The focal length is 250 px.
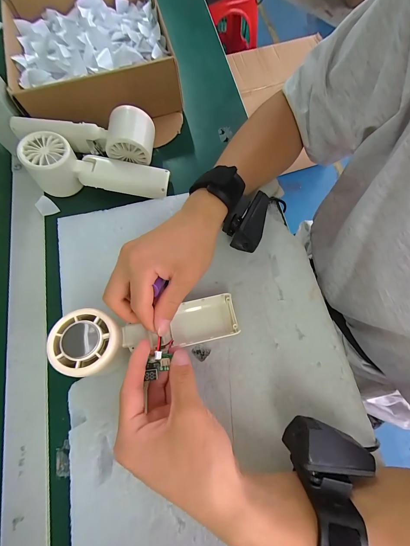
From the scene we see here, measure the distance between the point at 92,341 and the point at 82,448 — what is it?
109mm

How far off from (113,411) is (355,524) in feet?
0.687

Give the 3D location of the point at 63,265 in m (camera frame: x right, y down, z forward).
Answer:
(-0.160, -0.009, 0.300)

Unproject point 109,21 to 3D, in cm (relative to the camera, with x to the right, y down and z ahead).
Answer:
(-13.2, -35.3, 36.4)

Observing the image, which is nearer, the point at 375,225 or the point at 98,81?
the point at 375,225

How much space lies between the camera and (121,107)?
315 mm

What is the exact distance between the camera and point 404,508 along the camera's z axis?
0.179m

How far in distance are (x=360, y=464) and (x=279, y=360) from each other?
10.0 centimetres

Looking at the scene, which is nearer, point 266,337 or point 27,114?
point 266,337

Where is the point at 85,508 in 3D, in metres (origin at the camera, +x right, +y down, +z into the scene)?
(-0.102, 0.203, 0.226)

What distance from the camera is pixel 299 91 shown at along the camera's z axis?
0.281 metres

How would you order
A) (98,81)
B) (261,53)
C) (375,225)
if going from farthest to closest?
(261,53)
(98,81)
(375,225)

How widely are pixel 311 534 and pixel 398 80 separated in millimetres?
339

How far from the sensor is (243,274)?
29.1cm

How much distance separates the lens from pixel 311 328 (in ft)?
0.870

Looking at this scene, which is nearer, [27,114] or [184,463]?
[184,463]

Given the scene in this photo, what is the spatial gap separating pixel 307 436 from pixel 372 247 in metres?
0.181

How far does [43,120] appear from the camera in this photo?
31.8 centimetres

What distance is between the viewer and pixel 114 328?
228mm

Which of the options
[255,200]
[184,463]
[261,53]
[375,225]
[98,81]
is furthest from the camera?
[261,53]

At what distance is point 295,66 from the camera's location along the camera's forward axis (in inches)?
45.68

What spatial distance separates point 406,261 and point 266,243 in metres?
0.138

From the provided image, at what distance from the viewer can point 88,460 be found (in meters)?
0.239
